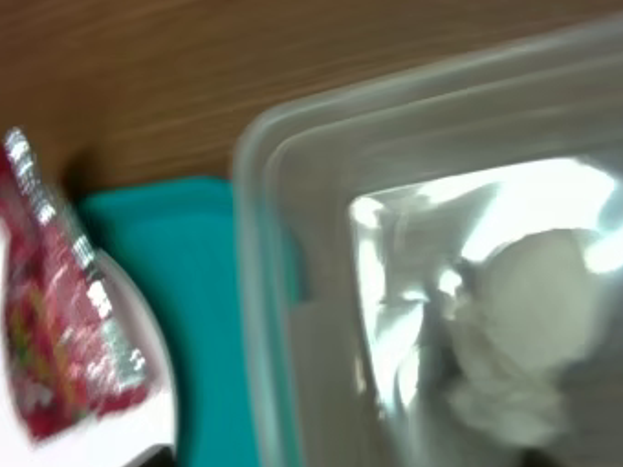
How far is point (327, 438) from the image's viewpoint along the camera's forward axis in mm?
201

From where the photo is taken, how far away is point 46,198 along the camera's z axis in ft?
0.887

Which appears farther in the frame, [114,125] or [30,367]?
[114,125]

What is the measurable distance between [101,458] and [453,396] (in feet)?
0.574

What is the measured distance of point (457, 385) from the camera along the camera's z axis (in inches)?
9.95

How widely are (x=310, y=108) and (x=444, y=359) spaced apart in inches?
5.30

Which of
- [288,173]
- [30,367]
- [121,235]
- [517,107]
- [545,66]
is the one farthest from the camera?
[121,235]

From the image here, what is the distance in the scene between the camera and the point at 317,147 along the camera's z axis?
7.42 inches

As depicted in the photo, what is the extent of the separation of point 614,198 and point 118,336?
0.750 feet

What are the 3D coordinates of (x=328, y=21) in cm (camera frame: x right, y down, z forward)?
(0.9, -10.2, 28.9)

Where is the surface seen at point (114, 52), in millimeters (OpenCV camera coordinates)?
(-102, -94, 320)

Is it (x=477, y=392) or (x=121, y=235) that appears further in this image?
(x=121, y=235)

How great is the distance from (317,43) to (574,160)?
131 millimetres

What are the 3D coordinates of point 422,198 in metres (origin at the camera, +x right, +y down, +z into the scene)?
(0.049, -0.015, 0.262)

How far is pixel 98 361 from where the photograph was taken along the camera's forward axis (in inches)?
10.98

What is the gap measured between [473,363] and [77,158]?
22.6cm

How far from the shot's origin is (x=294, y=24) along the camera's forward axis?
0.294m

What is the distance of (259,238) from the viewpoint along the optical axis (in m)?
0.178

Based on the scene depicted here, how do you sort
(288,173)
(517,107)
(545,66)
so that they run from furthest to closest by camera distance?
(517,107) → (288,173) → (545,66)

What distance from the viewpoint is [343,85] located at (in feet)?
0.934

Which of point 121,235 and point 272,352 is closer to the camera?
point 272,352

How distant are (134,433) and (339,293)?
12.6cm

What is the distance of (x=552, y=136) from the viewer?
9.70 inches
